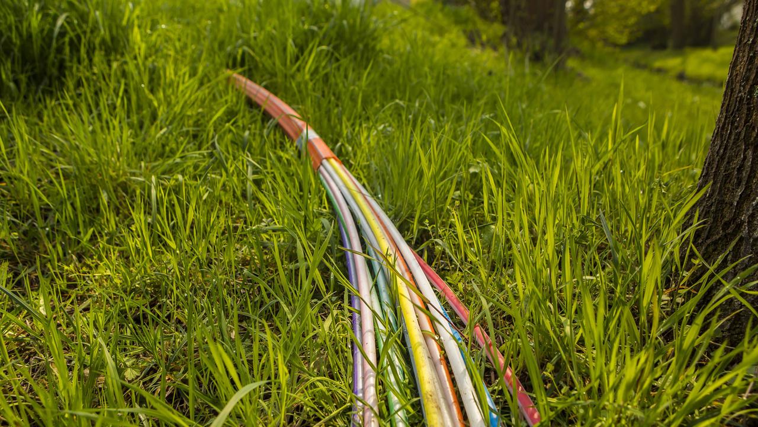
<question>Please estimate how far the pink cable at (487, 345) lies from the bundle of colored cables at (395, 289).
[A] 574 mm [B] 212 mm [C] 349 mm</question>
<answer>[B]</answer>
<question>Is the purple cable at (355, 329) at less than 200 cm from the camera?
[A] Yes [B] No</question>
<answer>[A]</answer>
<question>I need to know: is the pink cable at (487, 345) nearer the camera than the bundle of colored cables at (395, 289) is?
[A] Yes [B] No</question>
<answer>[A]</answer>
